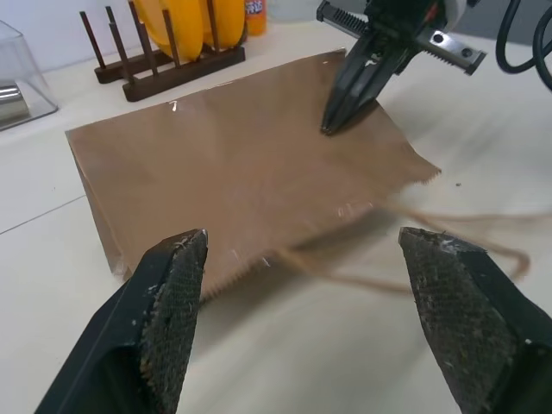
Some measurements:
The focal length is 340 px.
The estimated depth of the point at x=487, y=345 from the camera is 6.3 cm.
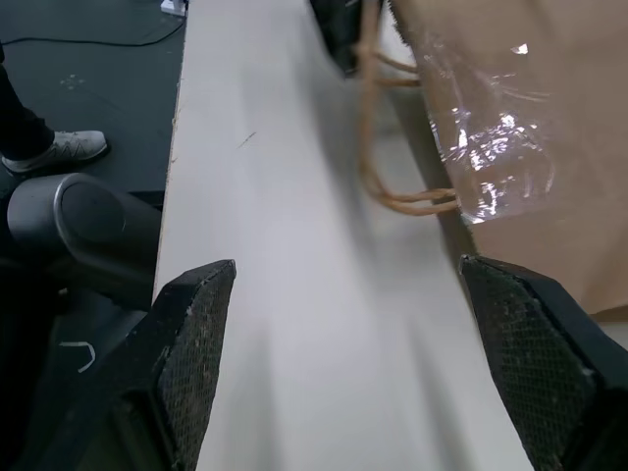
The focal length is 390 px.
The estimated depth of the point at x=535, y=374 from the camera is 7.0 cm.
